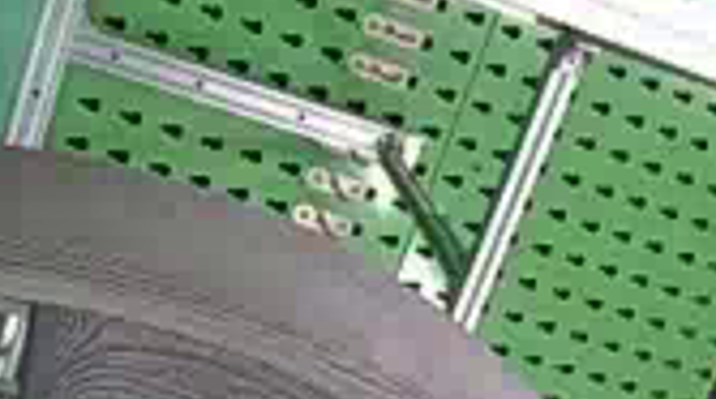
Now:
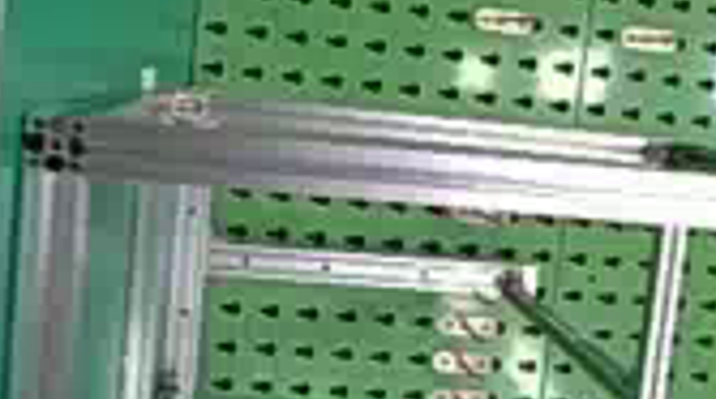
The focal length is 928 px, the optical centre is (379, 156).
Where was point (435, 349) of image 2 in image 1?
[297, 200]
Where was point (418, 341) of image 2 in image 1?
[281, 186]
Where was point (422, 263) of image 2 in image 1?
[302, 106]
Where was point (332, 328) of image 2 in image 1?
[194, 151]
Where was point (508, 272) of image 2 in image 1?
[389, 136]
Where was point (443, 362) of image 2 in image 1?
[303, 216]
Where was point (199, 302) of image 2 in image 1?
[55, 86]
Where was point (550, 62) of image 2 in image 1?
out of view
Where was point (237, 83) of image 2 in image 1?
out of view
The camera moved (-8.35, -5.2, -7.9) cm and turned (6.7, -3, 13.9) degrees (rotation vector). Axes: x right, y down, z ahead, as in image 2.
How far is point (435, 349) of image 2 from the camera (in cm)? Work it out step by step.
In image 1: (297, 200)
Lens distortion: small
With the camera's turn undone = (297, 200) rotated by (-6.7, 3, -13.9) degrees = (371, 321)
Shift in x = 371 - 435 = -64 px
Pixels from centre = 371 - 379 = -8 px
Depth = (focal length · move right - pixels from centre · move ahead) / shift = (928 · (-8.35) - (-8) · (-7.9)) / (-64) = (-7748.8 - 63.2) / (-64) = -7812 / (-64) = 122.1 cm
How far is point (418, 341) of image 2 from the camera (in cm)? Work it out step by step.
In image 1: (281, 186)
Lens distortion: small
With the camera's turn undone = (281, 186) rotated by (-6.7, 3, -13.9) degrees = (352, 311)
Shift in x = 352 - 418 = -66 px
Pixels from centre = 352 - 379 = -27 px
Depth = (focal length · move right - pixels from centre · move ahead) / shift = (928 · (-8.35) - (-27) · (-7.9)) / (-66) = (-7748.8 - 213.3) / (-66) = -7962.1 / (-66) = 120.6 cm
